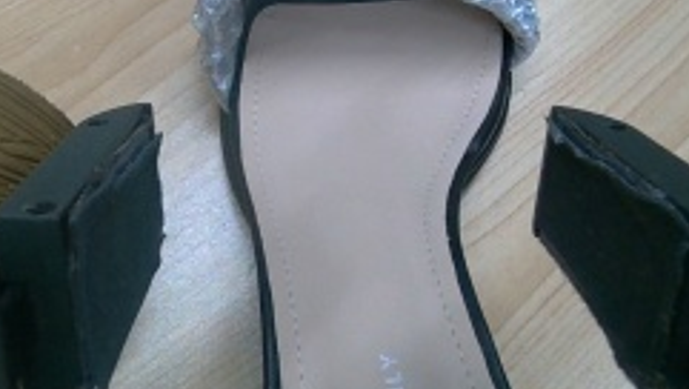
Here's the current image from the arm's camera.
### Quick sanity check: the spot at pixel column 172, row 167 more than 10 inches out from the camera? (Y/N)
N.

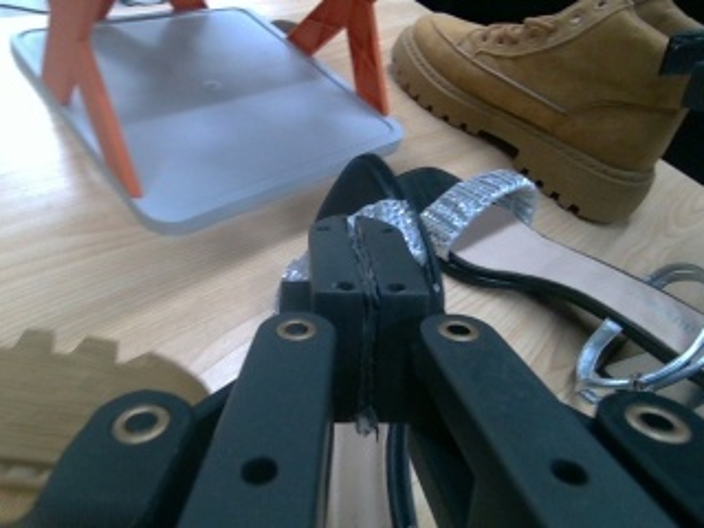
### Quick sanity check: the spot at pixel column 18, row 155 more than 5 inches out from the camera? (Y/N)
Y.

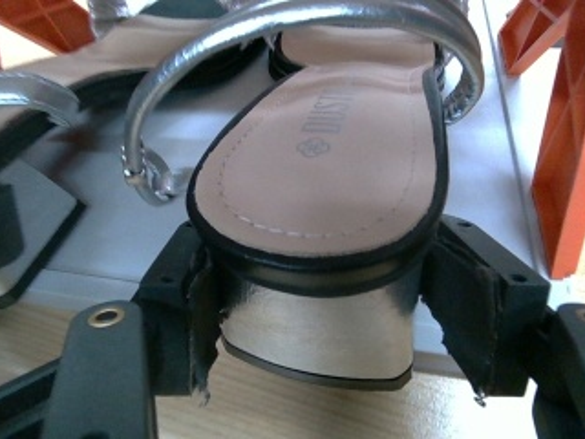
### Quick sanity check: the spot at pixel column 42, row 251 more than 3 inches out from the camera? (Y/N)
Y.

